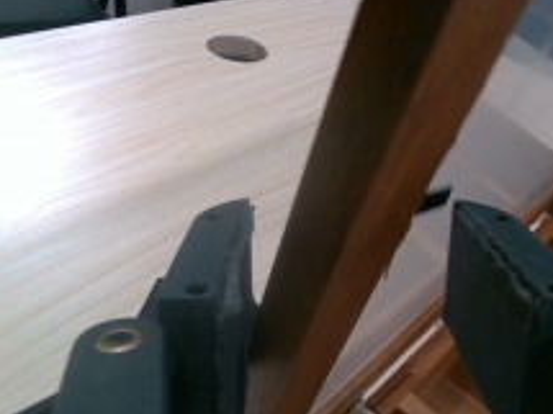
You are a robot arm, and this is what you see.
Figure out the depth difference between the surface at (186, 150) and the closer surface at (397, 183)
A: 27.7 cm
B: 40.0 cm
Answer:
A
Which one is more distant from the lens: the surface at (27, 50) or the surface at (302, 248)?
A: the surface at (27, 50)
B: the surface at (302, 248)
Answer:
A
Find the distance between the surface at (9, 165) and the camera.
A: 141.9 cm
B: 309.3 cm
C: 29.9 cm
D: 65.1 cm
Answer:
C
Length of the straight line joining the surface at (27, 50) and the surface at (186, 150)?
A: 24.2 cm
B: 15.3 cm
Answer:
B
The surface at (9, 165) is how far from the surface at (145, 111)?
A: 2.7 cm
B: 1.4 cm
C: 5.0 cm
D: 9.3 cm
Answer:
D
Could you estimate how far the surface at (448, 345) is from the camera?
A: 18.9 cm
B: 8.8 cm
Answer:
A
